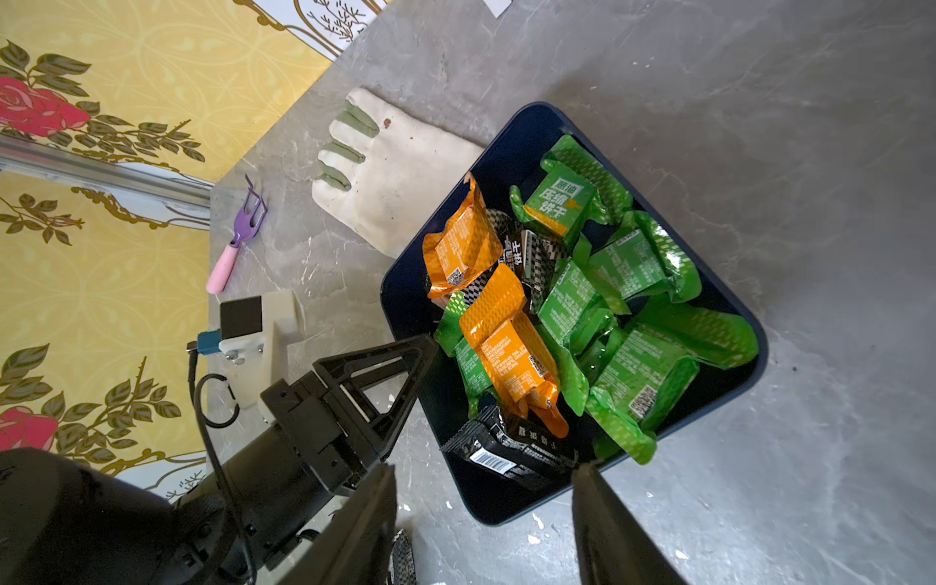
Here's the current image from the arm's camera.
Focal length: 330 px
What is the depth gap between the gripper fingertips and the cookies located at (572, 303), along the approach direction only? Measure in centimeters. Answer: 10.7
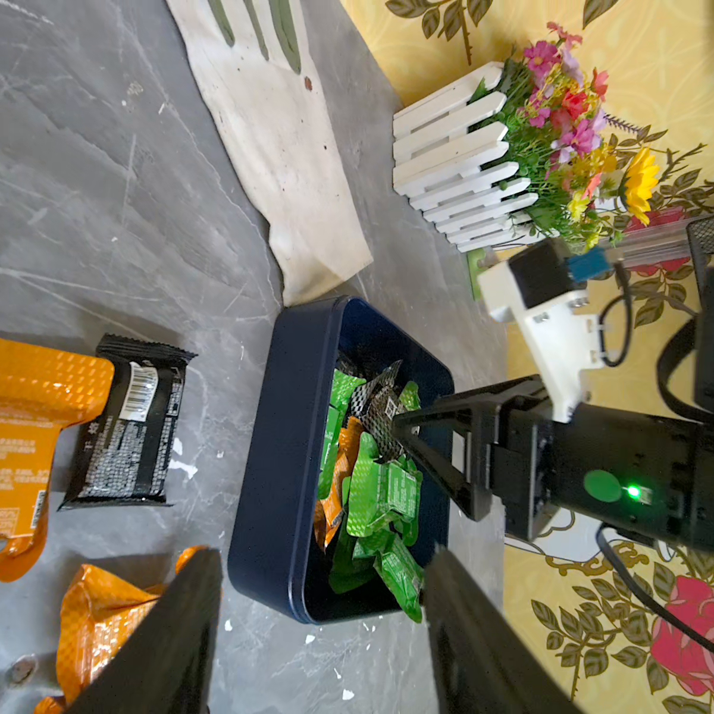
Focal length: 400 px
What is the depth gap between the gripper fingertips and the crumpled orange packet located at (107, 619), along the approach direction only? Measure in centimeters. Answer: 4.3
